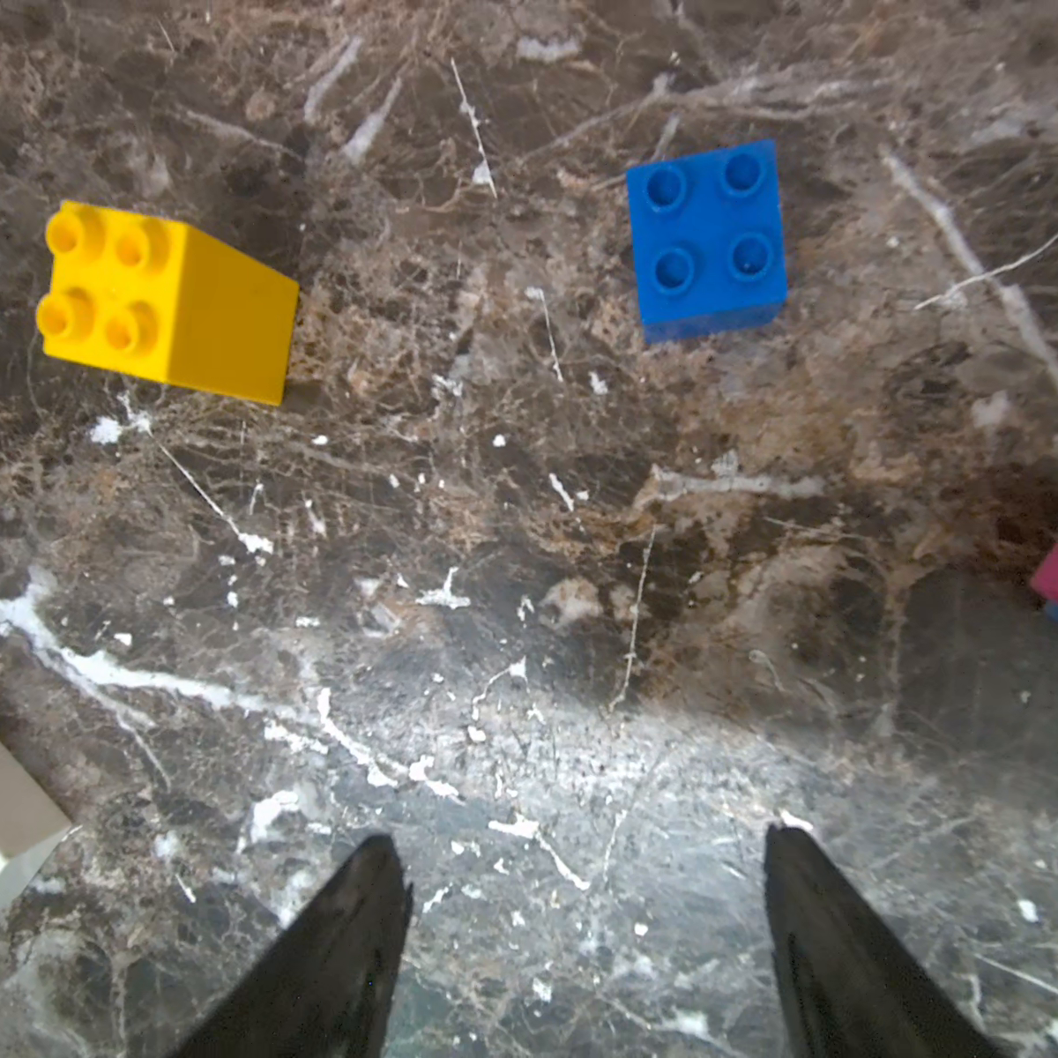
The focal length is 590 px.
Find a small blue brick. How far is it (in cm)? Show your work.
Pixel: (707, 200)
Endpoints: (633, 249), (782, 233)
Size in the image = √((782 - 633)² + (249 - 233)²) = 150 px
Real size ≈ 3.2 cm
Depth = focal length × real size / size in the image = 590 × 3.2 / 150 = 12.6 cm
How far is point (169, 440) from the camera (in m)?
0.17
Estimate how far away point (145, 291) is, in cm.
12.7
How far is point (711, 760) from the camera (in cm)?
15.4
